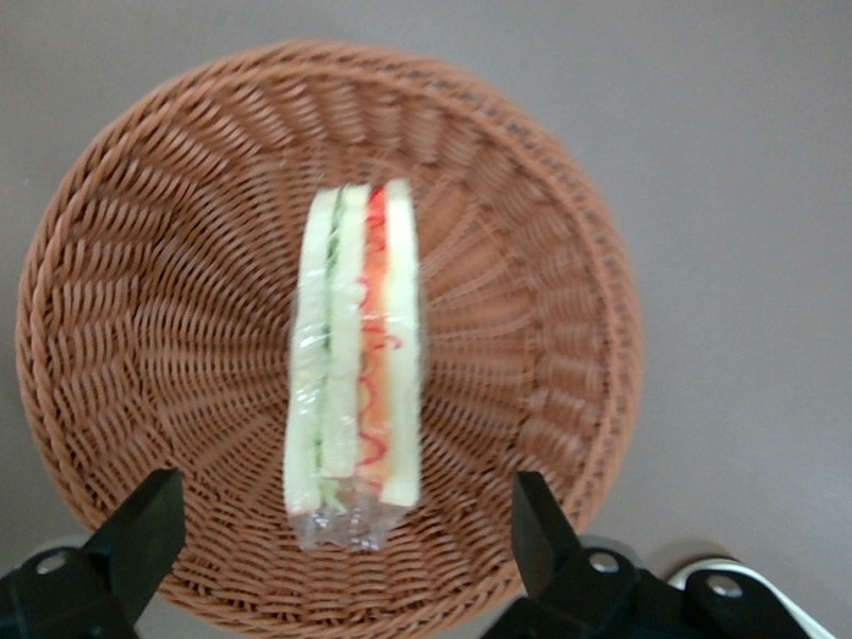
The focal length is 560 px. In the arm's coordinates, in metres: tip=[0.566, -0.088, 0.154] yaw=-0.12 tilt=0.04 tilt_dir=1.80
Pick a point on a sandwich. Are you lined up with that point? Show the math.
Sandwich: at (358, 351)
Going straight down, the gripper lands at: (359, 438)
Gap right in the image ≈ -0.001 m
Gap up in the image ≈ 0.027 m
Image right, in the arm's axes = (cos(yaw), sin(yaw)) = (cos(-0.12), sin(-0.12)) = (0.993, -0.120)
Image up, in the arm's axes = (-sin(yaw), cos(yaw)) = (0.120, 0.993)
Move = gap right × image right + gap up × image up = -0.001 × (0.993, -0.120) + 0.027 × (0.120, 0.993) = (0.002, 0.027) m
Target = tip + move = (0.566, -0.088) + (0.002, 0.027) = (0.568, -0.061) m
Distance to move = √(0.002² + 0.027²) = 0.027 m
Lined up (within 0.02 m)? 0.027 ≥ 0.02, so no
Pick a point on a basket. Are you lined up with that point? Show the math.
Basket: at (146, 307)
Going straight down, the gripper lands at: (359, 438)
Gap right in the image ≈ -0.123 m
Gap up in the image ≈ 0.032 m
Image right, in the arm's axes = (cos(yaw), sin(yaw)) = (cos(-0.12), sin(-0.12)) = (0.993, -0.120)
Image up, in the arm's axes = (-sin(yaw), cos(yaw)) = (0.120, 0.993)
Move = gap right × image right + gap up × image up = -0.123 × (0.993, -0.120) + 0.032 × (0.120, 0.993) = (-0.118, 0.047) m
Target = tip + move = (0.566, -0.088) + (-0.118, 0.047) = (0.448, -0.041) m
Distance to move = √((-0.118)² + 0.047²) = 0.127 m
Lined up (within 0.02 m)? 0.127 ≥ 0.02, so no
